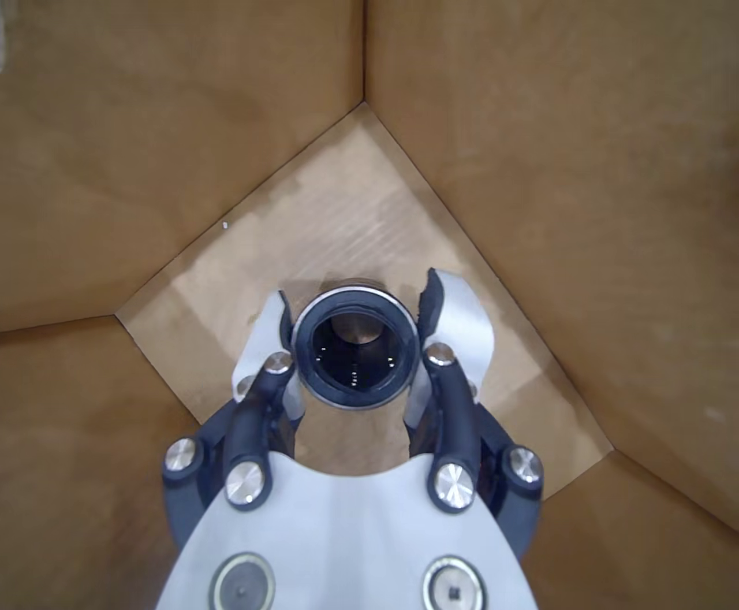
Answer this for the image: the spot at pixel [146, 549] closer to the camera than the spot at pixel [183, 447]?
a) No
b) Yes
a)
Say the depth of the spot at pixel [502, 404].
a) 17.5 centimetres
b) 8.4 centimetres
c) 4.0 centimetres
a)
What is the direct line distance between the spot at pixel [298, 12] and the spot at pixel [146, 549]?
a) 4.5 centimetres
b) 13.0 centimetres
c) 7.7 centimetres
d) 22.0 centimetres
d)
